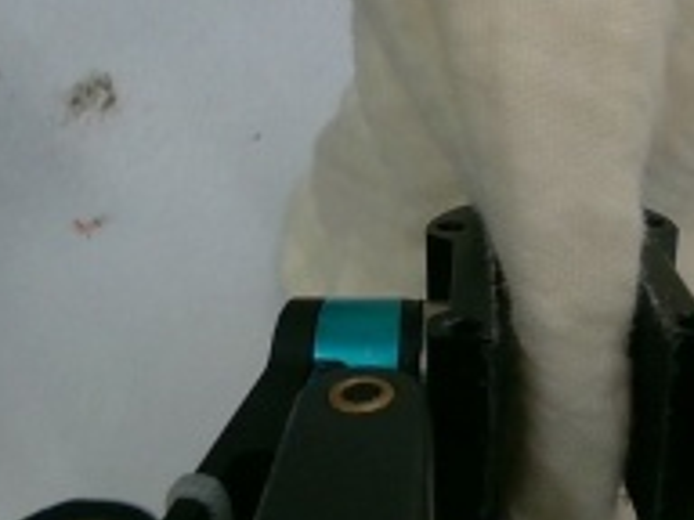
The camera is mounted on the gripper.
<question>Which one is more distant from the lens: the cloth @ [565, 81] or the cover @ [84, 92]?</question>
<answer>cover</answer>
<question>Which one is more distant from the lens: the point at [453, 250] or the point at [81, 222]?</question>
<answer>point at [81, 222]</answer>
<question>Which one is more distant from the lens: the point at [688, 99] or the point at [124, 160]?</question>
<answer>point at [124, 160]</answer>
<question>Which one is more distant from the lens: the point at [27, 344] or the point at [66, 157]?</question>
<answer>point at [66, 157]</answer>
<question>What depth does the camera see the point at [229, 81] at? In m, please. Digits only.</question>
<answer>0.254</answer>
<question>What's the spatial distance between the cloth @ [565, 81] and the cover @ [84, 92]? In m, please. Digits only.</question>
<answer>0.229</answer>
